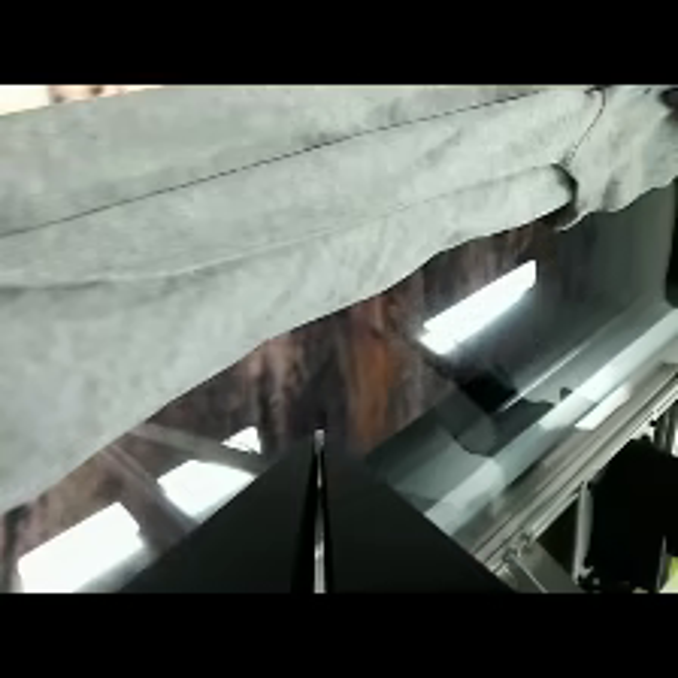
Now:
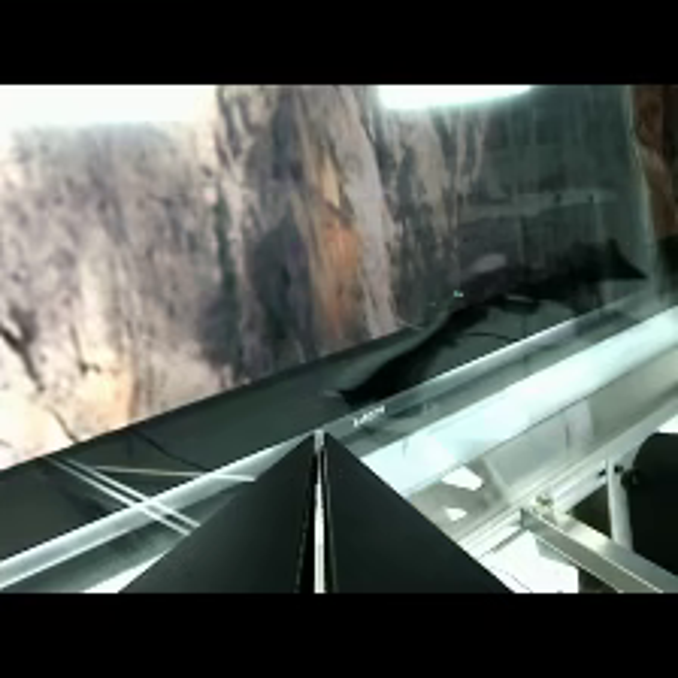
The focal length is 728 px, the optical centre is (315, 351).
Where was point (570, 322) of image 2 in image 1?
[573, 360]
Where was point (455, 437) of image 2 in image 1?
[457, 500]
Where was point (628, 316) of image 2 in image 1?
[626, 340]
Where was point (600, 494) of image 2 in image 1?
[572, 508]
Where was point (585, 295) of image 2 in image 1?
[592, 331]
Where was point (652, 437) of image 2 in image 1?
[625, 450]
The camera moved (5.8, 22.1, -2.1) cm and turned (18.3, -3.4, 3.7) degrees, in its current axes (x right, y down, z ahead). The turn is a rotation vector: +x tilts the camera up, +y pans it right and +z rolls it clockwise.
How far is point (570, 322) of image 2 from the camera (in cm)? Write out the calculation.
Match in image 1: (573, 360)
Lens distortion: small
Without the rotation = (573, 360) rotated by (-18.3, 3.4, -3.7) degrees = (647, 585)
Parallax in y = 585 - 322 = 263 px
Pixels from centre = 585 - 351 = 234 px
Depth = (focal length * move down - pixels from centre * move ahead) / parallax = (728 * 22.1 - 234 * (-2.1)) / 263 = (16088.8 - (-491.4)) / 263 = 16580.2 / 263 = 63.0 cm
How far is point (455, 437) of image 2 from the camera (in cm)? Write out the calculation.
Match in image 1: (457, 500)
Lens distortion: small
Without the rotation = (457, 500) rotated by (-18.3, 3.4, -3.7) degrees = (543, 760)
Parallax in y = 760 - 437 = 323 px
Pixels from centre = 760 - 351 = 409 px
Depth = (focal length * move down - pixels from centre * move ahead) / parallax = (728 * 22.1 - 409 * (-2.1)) / 323 = (16088.8 - (-858.9)) / 323 = 16947.7 / 323 = 52.5 cm
